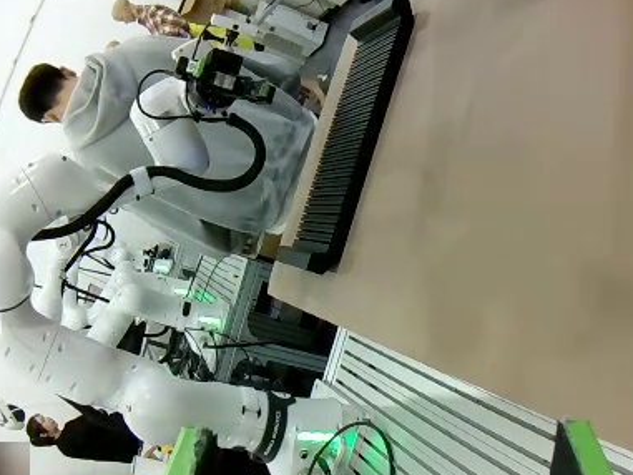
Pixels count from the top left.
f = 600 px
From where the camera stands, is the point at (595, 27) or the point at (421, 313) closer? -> point at (595, 27)
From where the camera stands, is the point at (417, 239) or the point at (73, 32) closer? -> point at (417, 239)
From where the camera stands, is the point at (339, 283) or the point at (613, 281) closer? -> point at (613, 281)
